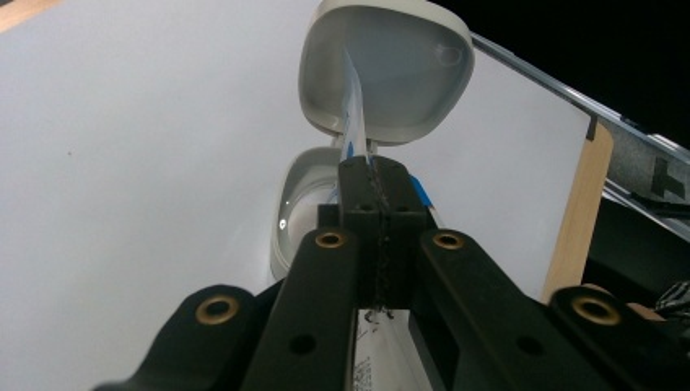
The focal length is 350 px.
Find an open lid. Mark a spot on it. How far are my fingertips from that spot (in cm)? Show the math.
Where the fingertips would meet: at (376, 202), depth ≈ 11.2 cm
Open lid: at (389, 65), depth ≈ 15.6 cm
Forward = object depth - fingertip depth = 15.6 - 11.2 = 4.4 cm
Right of the fingertips ≈ 1.0 cm
Down from the fingertips ≈ -5.9 cm
Straight-line distance = √(forward² + right² + down²) = √(4.4² + 1.0² + (-5.9)²) = 7.4 cm
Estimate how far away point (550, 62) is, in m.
1.10
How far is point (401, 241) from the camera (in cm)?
9.1
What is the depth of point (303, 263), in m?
0.07
